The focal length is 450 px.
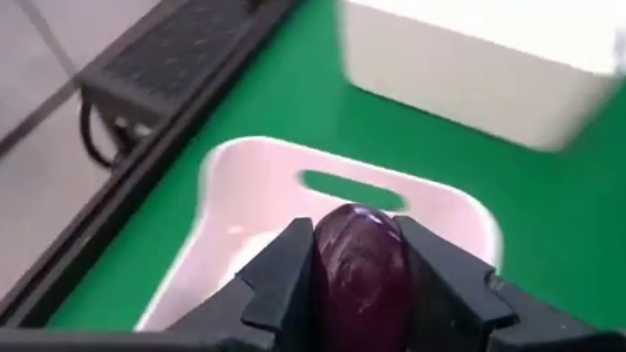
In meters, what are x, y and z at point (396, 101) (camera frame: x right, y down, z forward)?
(0.065, -0.059, 0.351)

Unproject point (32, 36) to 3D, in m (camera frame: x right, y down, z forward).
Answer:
(-1.222, -0.606, 1.903)

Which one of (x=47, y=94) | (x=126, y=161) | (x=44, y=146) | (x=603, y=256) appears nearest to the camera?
(x=603, y=256)

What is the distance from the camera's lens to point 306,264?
85 millimetres

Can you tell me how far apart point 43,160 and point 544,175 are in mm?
1568

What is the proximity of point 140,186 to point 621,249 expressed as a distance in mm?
305

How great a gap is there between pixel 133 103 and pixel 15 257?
33.39 inches

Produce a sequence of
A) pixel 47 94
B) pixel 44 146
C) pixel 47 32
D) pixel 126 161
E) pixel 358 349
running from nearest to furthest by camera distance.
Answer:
1. pixel 358 349
2. pixel 126 161
3. pixel 44 146
4. pixel 47 94
5. pixel 47 32

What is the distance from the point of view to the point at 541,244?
0.898ft

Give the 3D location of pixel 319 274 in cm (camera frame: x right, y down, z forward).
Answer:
(0.1, 2.0, 9.0)

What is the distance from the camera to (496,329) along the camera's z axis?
0.194ft

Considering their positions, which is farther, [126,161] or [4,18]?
[4,18]

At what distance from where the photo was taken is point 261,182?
24.1cm

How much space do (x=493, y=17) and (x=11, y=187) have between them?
4.972ft

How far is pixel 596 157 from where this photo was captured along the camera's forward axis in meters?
0.31

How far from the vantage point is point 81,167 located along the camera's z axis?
4.729 feet

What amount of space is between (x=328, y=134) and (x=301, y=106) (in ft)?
0.12

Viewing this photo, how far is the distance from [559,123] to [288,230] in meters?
0.26

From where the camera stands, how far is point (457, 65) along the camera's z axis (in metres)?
0.29

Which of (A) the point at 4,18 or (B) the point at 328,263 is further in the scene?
(A) the point at 4,18

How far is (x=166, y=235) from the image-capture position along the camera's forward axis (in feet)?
0.93

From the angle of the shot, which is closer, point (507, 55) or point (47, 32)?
point (507, 55)

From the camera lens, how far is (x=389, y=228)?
94mm
